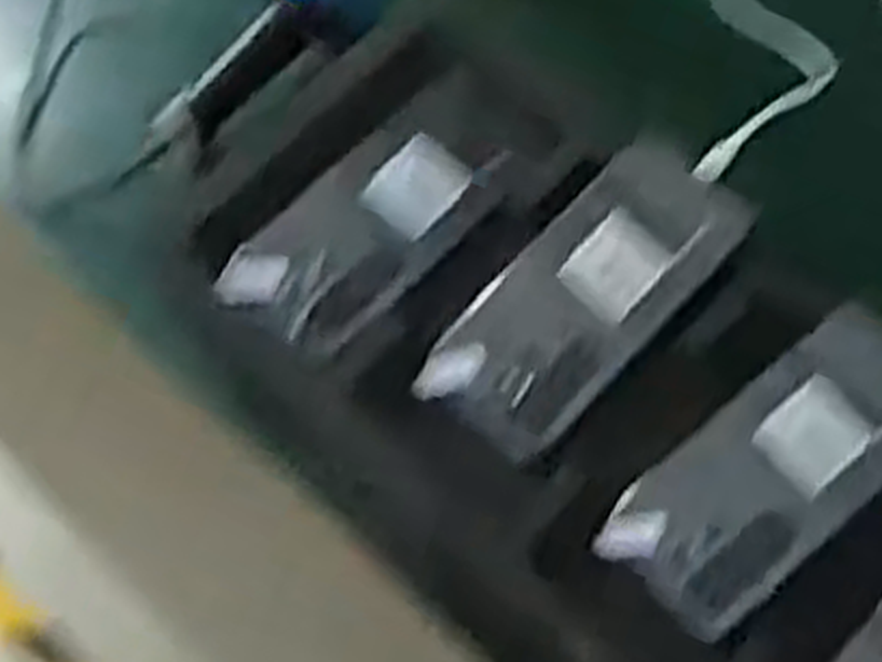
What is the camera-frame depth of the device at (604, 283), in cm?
67.7
